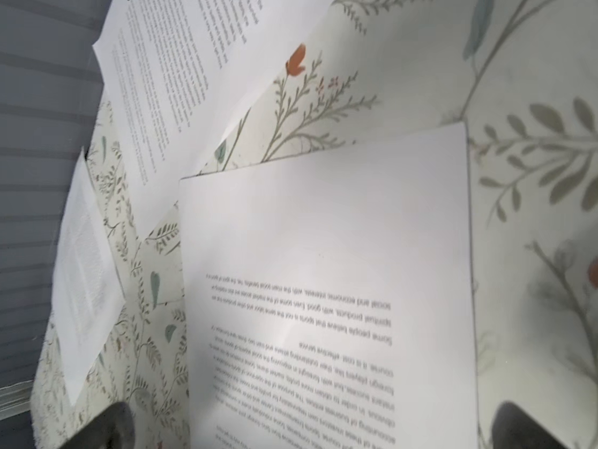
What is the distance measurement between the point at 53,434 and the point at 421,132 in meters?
0.79

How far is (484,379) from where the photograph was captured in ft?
0.39

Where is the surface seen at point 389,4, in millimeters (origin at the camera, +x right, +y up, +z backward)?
(35, 80, -136)

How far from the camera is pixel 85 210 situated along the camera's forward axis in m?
0.44

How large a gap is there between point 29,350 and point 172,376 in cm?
66.5

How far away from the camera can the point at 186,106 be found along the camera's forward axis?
25.5 cm

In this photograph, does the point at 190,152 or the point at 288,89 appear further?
the point at 190,152

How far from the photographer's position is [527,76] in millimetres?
105

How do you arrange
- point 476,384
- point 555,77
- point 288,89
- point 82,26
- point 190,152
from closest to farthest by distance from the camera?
point 555,77 < point 476,384 < point 288,89 < point 190,152 < point 82,26

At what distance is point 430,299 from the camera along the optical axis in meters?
0.13

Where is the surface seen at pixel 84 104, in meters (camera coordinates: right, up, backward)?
(-0.250, 0.132, -0.433)

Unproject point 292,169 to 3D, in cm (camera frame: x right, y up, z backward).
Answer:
(-0.3, 2.6, -18.1)

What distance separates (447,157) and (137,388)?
0.35 metres

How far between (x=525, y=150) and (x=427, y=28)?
5.4 cm

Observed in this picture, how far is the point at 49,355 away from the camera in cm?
63.9

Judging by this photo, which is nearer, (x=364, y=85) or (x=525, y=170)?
(x=525, y=170)

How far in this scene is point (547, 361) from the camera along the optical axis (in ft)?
0.35

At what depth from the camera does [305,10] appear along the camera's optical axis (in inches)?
6.63

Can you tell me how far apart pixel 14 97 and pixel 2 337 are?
1.642 feet

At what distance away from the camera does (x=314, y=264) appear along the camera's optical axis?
17.4cm

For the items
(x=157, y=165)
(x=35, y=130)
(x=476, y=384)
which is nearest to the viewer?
(x=476, y=384)

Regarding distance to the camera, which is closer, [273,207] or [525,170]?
[525,170]
